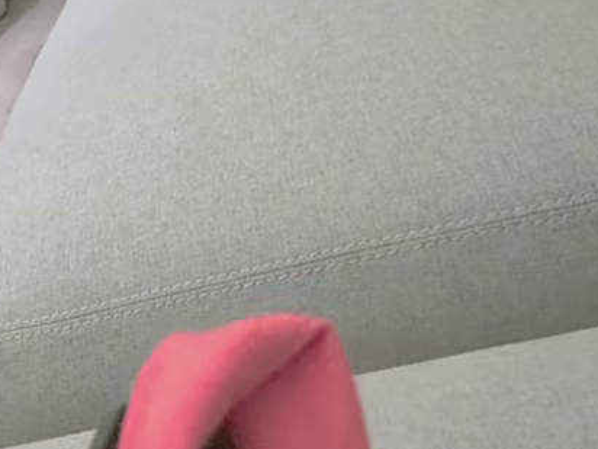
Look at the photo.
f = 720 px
From where the camera stands, is the point at (381, 400) or the point at (51, 157) closer? -> The point at (381, 400)
What's the z-distance of the point at (42, 393) from the camera? -> About 418mm
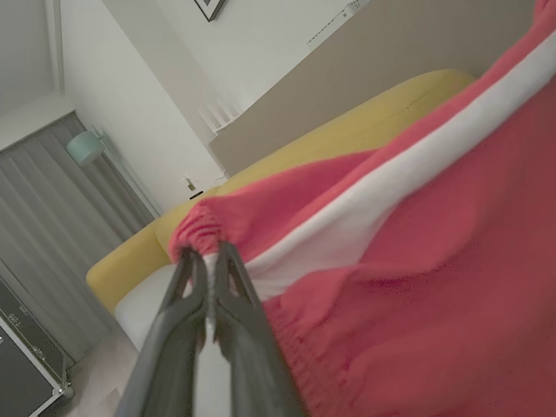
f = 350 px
From where the camera stands, is the point at (27, 257) or the point at (90, 173) closer? -> The point at (27, 257)
What's the z-distance of the point at (10, 268) from the camera? -> About 2670mm
